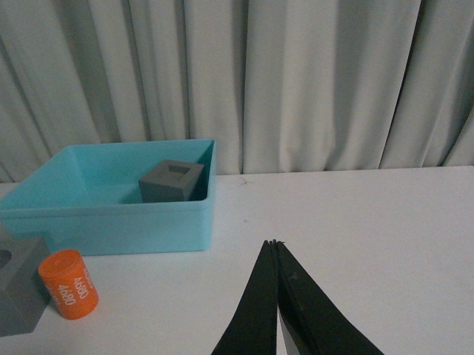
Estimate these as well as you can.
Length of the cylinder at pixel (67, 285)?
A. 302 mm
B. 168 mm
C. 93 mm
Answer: C
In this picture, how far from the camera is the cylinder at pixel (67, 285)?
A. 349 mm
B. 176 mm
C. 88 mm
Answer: A
